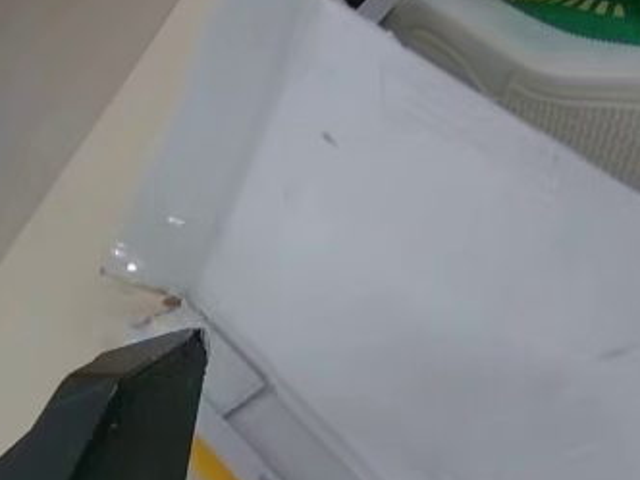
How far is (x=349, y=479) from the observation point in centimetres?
22.5

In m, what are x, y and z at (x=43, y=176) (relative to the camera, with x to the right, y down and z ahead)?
(-0.114, -0.025, 0.332)

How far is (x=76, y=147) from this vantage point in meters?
0.33

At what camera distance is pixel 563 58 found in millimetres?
226

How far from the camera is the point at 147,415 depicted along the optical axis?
0.08 metres

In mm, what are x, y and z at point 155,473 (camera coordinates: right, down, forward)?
(-18, 25, 82)

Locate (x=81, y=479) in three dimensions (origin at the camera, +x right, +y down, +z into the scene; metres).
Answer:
(-0.021, 0.021, 0.066)

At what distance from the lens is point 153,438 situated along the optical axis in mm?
83

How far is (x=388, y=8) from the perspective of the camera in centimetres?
25.9

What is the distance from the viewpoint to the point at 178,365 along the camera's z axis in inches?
3.69

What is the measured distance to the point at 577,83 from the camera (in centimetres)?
22.2

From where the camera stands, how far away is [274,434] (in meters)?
0.24
